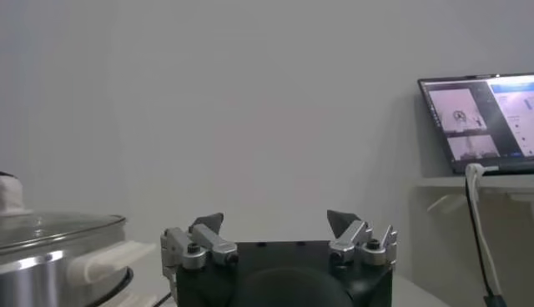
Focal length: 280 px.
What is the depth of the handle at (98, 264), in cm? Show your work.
Actual span ≈ 9.1 cm
Endpoints: (67, 276), (155, 245)
Span in pixels = √((155 − 67)² + (276 − 245)²) = 93 px
Distance from the camera = focal length × actual span ÷ span in pixels = 280 × 9.1 ÷ 93 = 27.4 cm
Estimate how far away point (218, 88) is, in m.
0.64
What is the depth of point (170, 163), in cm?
63.0
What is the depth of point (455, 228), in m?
0.67
